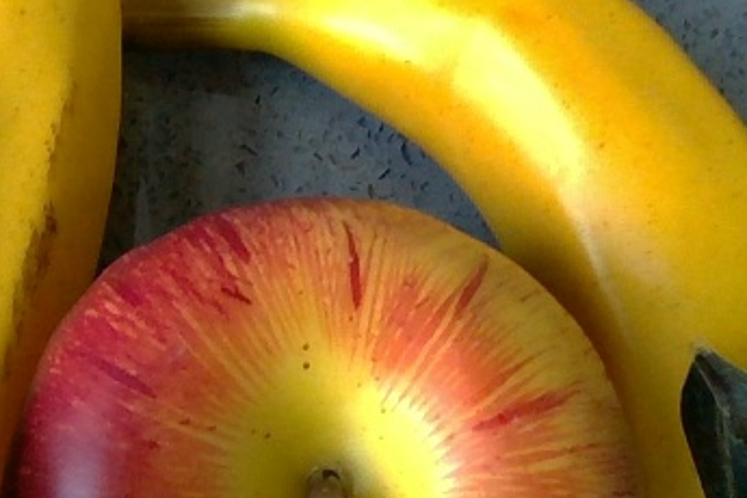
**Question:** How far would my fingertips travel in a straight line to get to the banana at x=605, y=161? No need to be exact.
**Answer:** 6 cm

